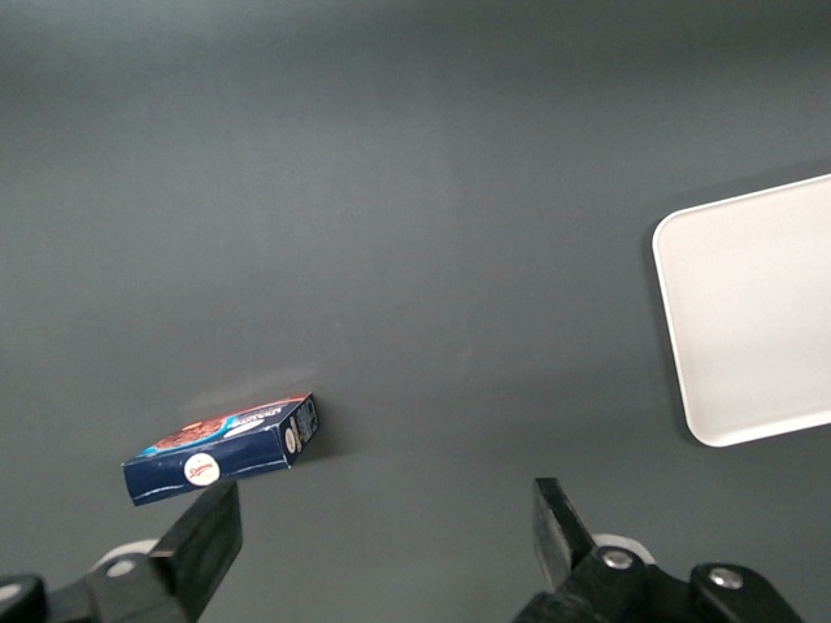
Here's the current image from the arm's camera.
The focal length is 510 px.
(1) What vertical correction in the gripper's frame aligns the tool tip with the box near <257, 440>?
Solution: down by 0.098 m
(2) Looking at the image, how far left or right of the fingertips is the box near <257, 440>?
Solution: left by 0.127 m
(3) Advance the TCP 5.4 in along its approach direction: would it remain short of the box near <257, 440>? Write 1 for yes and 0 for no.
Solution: 1
